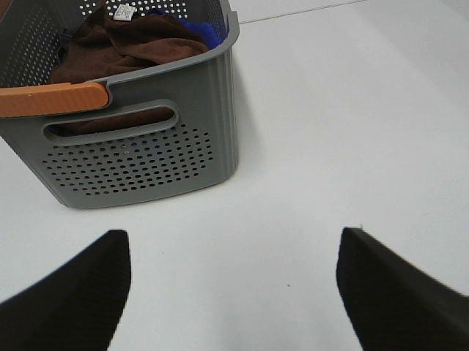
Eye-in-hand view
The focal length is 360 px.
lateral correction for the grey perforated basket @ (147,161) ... Left.
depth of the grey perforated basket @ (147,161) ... 38cm.
